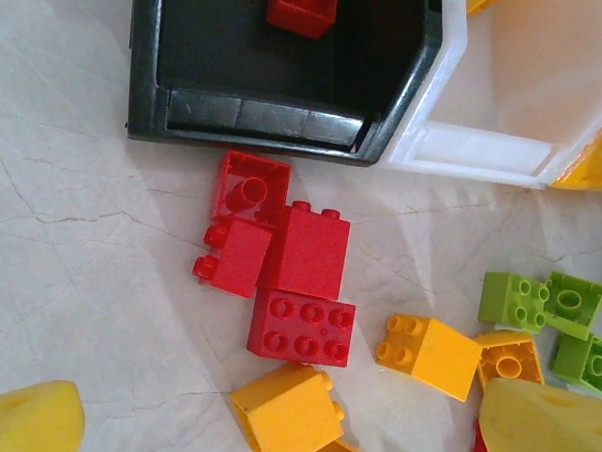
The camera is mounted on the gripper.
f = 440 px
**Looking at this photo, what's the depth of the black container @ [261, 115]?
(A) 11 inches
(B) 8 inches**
(B)

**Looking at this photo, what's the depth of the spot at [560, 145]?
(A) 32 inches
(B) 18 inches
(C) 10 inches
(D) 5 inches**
(C)

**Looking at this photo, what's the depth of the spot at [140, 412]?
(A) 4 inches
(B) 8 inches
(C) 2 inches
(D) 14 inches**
(B)

